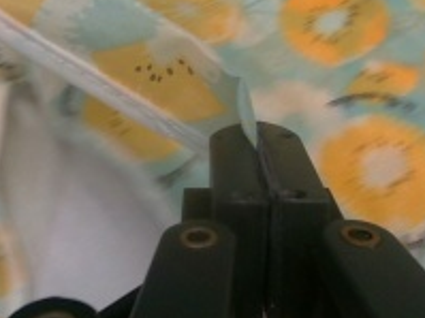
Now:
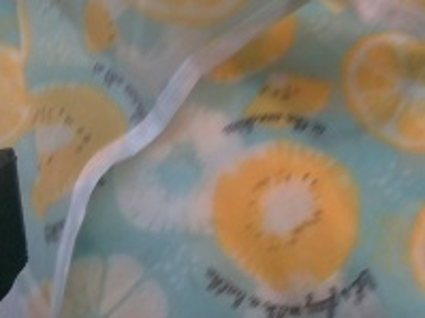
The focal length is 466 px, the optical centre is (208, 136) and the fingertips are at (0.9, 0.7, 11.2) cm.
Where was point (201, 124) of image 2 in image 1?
[308, 99]
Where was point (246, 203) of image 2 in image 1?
[349, 162]
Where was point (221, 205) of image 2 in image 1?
[327, 163]
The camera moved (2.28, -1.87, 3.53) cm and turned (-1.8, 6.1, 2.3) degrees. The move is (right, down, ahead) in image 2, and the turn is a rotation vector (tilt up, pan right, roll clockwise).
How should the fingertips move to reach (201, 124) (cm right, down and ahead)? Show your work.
Match in image 1: (308, 99)
Lens distortion: small
Without the rotation = (308, 99) rotated by (1.8, -6.1, -2.3) degrees = (255, 82)
Disparity in x = 255 - 201 = 54 px
Pixels from centre = 255 - 208 = 47 px
Depth = (focal length * move right - pixels from centre * move ahead) / disparity = (466 * 2.28 - 47 * 3.53) / 54 = (1062.48 - 165.91) / 54 = 896.57 / 54 = 16.6 cm
Right of the camera = (x - centre x) * depth / focal length = (201 - 208) * 16.6 / 466 = -0.2 cm
Down from the camera = (y - centre y) * depth / focal length = (124 - 136) * 16.6 / 466 = -0.4 cm
From the fingertips = (right, down, depth) - fingertips = (-0.2, -0.4, 16.6) - (0.9, 0.7, 11.2) = (-1.1, -1.1, 5.4) cm
Would the fingertips close on that exact spot? no
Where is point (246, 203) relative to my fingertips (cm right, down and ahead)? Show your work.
Match in image 1: (349, 162)
Lens distortion: small
Without the rotation = (349, 162) rotated by (1.8, -6.1, -2.3) degrees = (297, 142)
Disparity in y = 142 - 203 = -61 px
Pixels from centre = 142 - 136 = 6 px
Depth = (focal length * move down - pixels from centre * move ahead) / disparity = (466 * (-1.87) - 6 * 3.53) / (-61) = (-871.42 - 21.18) / (-61) = -892.6 / (-61) = 14.6 cm
Right of the camera = (x - centre x) * depth / focal length = (246 - 208) * 14.6 / 466 = 1.2 cm
Down from the camera = (y - centre y) * depth / focal length = (203 - 136) * 14.6 / 466 = 2.1 cm
From the fingertips = (right, down, depth) - fingertips = (1.2, 2.1, 14.6) - (0.9, 0.7, 11.2) = (0.3, 1.4, 3.4) cm
Would the fingertips close on that exact spot? no
